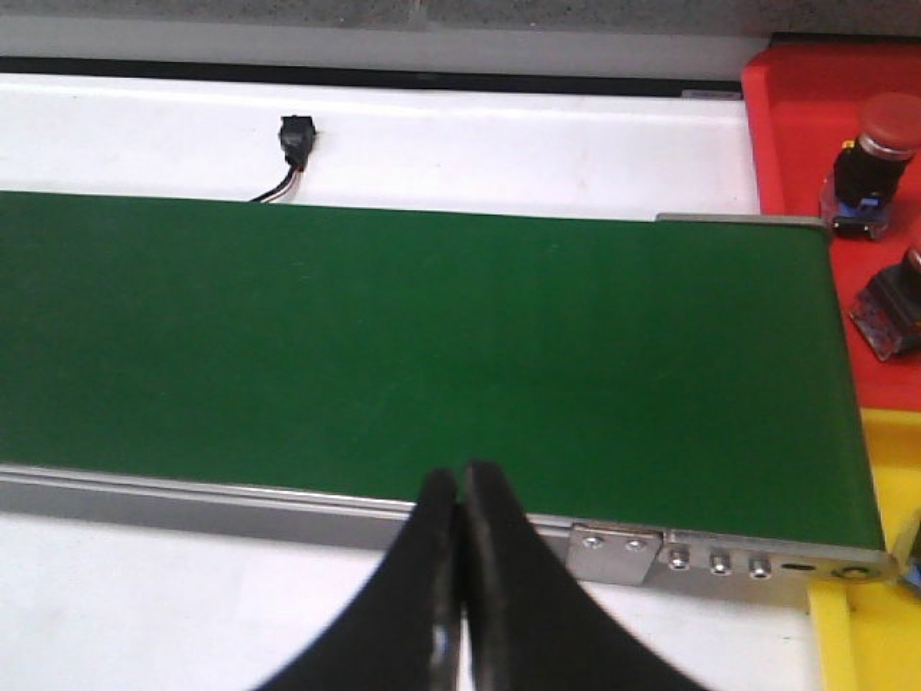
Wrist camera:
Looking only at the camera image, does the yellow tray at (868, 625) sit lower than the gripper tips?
Yes.

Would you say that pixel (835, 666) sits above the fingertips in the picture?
No.

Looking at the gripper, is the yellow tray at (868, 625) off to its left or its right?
I'd say right.

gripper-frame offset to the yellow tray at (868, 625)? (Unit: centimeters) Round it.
Move 17 cm right, 15 cm down and 14 cm forward.

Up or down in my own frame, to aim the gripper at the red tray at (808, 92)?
In the tool frame, pointing straight at the red tray at (808, 92) requires the gripper to move up.

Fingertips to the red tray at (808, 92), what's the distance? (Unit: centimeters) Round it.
About 45 cm straight-line.

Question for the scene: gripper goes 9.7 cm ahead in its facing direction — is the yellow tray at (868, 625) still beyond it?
yes

